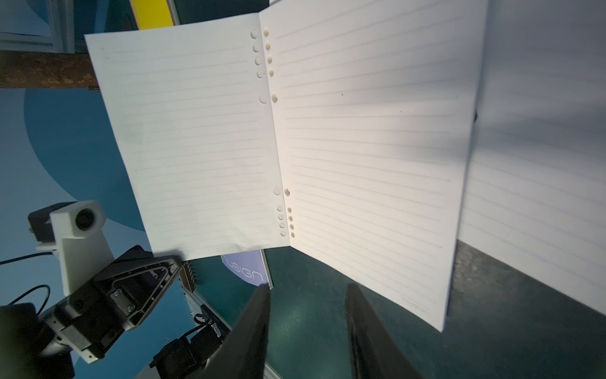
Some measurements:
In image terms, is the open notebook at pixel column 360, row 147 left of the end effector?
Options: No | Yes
No

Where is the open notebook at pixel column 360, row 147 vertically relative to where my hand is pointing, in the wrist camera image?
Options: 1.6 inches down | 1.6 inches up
1.6 inches up

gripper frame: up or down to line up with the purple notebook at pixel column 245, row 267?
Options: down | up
down

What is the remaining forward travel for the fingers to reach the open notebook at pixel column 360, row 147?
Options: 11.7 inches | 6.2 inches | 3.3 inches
3.3 inches

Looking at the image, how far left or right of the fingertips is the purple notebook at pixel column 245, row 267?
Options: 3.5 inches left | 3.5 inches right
3.5 inches left

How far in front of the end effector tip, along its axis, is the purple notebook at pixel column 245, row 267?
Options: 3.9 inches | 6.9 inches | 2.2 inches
6.9 inches

